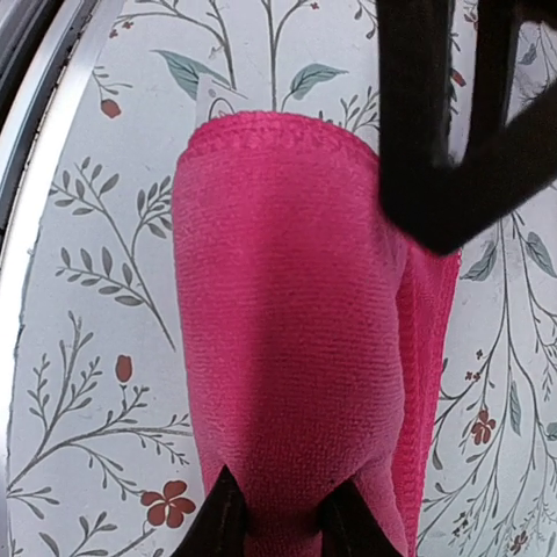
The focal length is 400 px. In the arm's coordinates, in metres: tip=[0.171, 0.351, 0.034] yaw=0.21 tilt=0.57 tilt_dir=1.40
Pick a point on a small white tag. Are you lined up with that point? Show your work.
Small white tag: pixel (218, 101)
Going straight down, the gripper lands at: (283, 477)
Offset right in the picture ≈ -0.013 m
Offset up in the picture ≈ 0.117 m
Picture right, in the arm's axes = (cos(yaw), sin(yaw)) = (cos(0.21), sin(0.21)) = (0.978, 0.208)
Picture up, in the arm's axes = (-sin(yaw), cos(yaw)) = (-0.208, 0.978)
Move = offset right × picture right + offset up × picture up = -0.013 × (0.978, 0.208) + 0.117 × (-0.208, 0.978) = (-0.037, 0.112) m
New position = tip + move = (0.171, 0.351) + (-0.037, 0.112) = (0.134, 0.463) m
Length of the move = √((-0.037)² + 0.112²) = 0.118 m
Lined up (within 0.02 m)? 0.118 ≥ 0.02, so no
